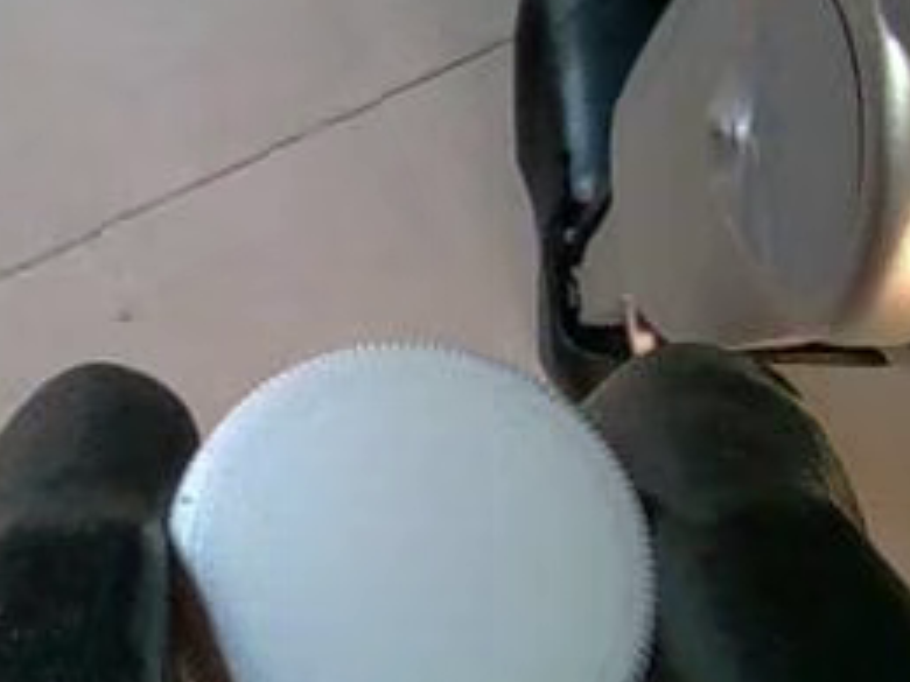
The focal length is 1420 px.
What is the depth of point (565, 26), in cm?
56.0
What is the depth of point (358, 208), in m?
0.62
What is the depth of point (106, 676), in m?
0.06
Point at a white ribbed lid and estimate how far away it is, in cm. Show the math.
Location: (414, 543)
Edges: (207, 622), (649, 573)
Size in pixels = √((649 − 207)² + (622 − 573)²) = 445 px
Physical size ≈ 2.4 cm
Depth = focal length × physical size / size in pixels = 1420 × 2.4 / 445 = 7.7 cm
